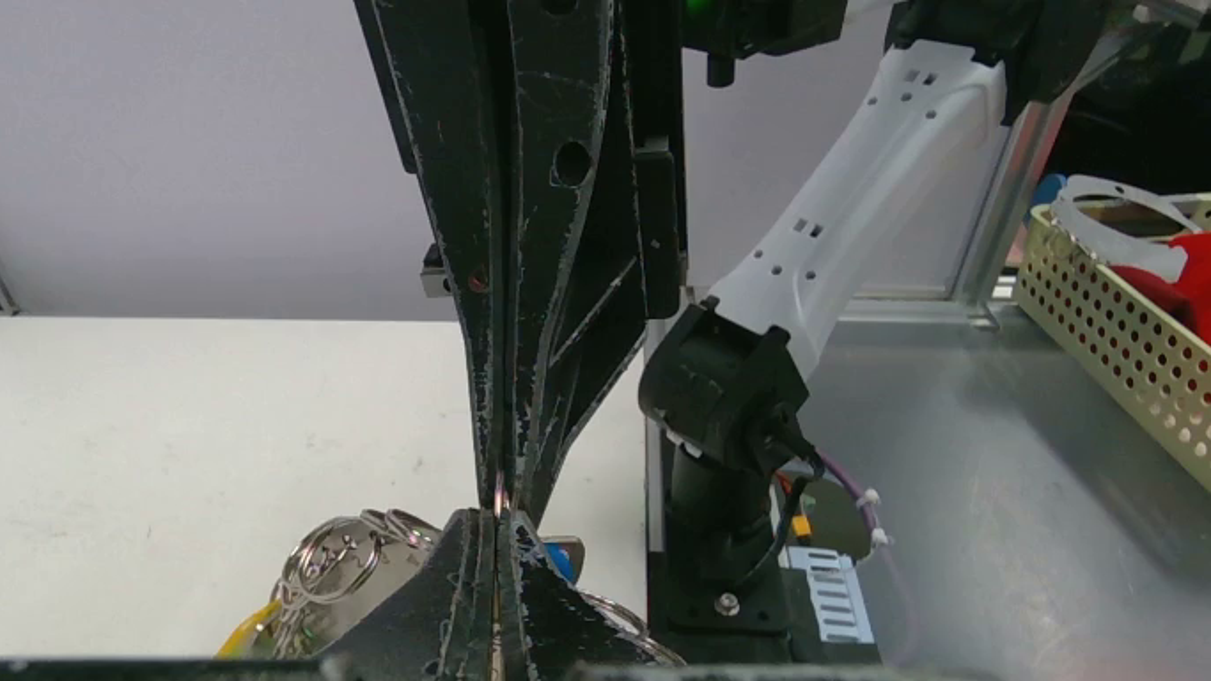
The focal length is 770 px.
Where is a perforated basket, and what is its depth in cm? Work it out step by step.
Position in the image: (1181, 389)
Opposite edges: (1106, 388), (1172, 321)
Apparent size = √((1172 − 1106)² + (388 − 321)²) = 94 px
Real size ≈ 7.0 cm
Depth = focal length × real size / apparent size = 770 × 7.0 / 94 = 57.3 cm
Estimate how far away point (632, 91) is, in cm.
18.9
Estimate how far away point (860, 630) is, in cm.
44.4
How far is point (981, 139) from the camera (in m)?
0.421
